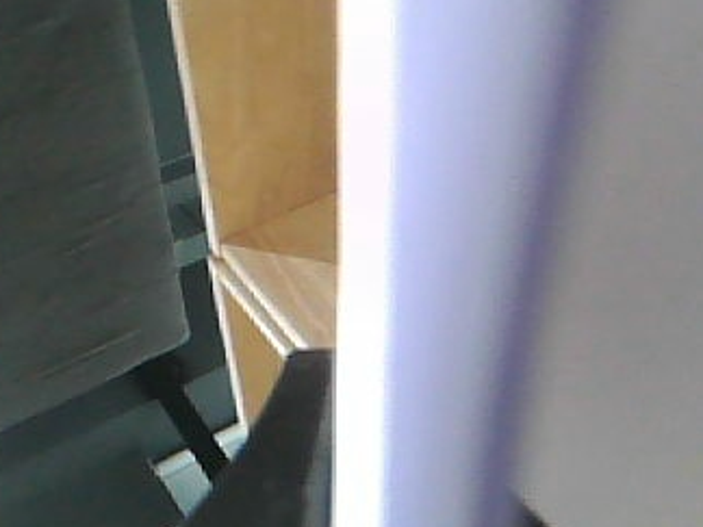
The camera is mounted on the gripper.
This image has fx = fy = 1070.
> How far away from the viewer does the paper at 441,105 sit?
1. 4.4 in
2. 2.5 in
2
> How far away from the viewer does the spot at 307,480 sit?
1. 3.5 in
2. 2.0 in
1
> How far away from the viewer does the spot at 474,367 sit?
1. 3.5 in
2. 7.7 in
1
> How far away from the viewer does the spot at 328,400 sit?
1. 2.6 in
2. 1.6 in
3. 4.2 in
3
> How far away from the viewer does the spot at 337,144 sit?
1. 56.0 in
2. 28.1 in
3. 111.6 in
2
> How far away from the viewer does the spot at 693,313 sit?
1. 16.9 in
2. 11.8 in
2
